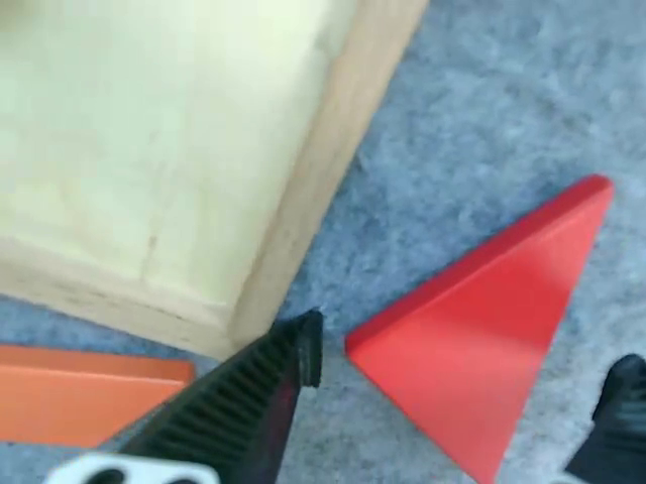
nearer to lens (the point at (522, 207) / the point at (412, 22))	The point at (412, 22)
the point at (459, 389) camera depth	11.5 centimeters
depth reading for the point at (575, 16)	8.4 centimeters
the point at (327, 183) distance from lens	8.9 centimeters
the point at (366, 171) depth from viewpoint	9.7 centimeters
